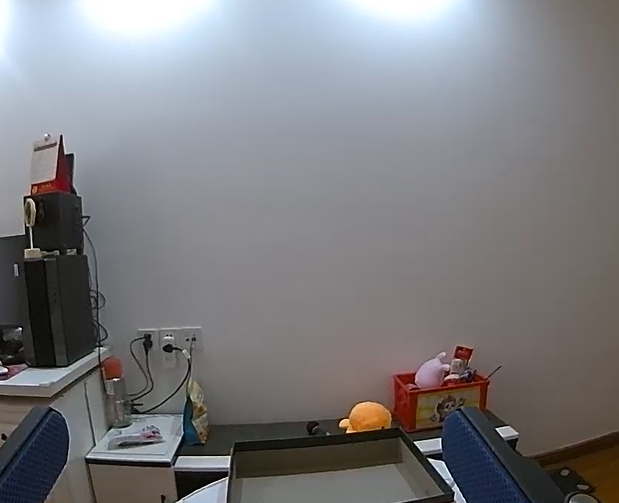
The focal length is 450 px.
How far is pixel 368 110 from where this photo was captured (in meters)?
1.711

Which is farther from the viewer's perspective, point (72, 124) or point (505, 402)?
point (505, 402)

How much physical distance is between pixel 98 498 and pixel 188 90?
1.538 m

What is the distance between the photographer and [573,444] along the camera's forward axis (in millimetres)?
1787

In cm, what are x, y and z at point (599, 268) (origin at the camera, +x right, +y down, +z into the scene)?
(137.6, 5.7, 181.0)

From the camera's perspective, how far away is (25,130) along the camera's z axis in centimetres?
157.7

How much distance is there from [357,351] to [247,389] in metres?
0.444

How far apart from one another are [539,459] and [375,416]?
1030 millimetres

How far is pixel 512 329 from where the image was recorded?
5.756 ft

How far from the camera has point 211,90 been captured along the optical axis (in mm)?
1654

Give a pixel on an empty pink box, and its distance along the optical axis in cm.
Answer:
(335, 498), 56.9 cm

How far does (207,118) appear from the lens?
1.649 meters

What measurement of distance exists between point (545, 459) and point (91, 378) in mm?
1983

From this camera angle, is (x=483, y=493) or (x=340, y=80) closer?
(x=483, y=493)

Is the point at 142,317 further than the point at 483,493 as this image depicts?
Yes

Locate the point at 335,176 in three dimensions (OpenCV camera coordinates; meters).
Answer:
(0.102, -0.284, 1.690)

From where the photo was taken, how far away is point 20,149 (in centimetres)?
157.4

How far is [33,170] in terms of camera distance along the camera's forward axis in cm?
134.5
